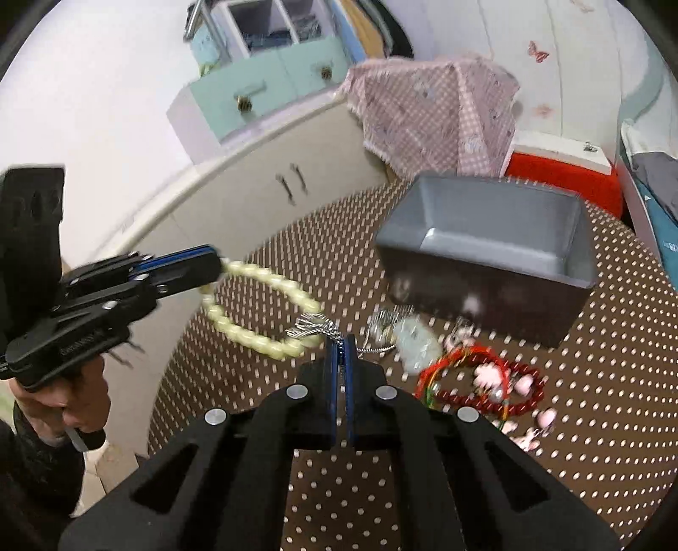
> How far away from the viewer does the spot at [183, 335] sit?
Somewhere near 0.278 meters.
> Find the grey open box and give the pixel.
[492, 250]
> Of the whitish pendant near [418, 339] and the spot at [303, 90], is the latter farther from the camera? Answer yes or no.
yes
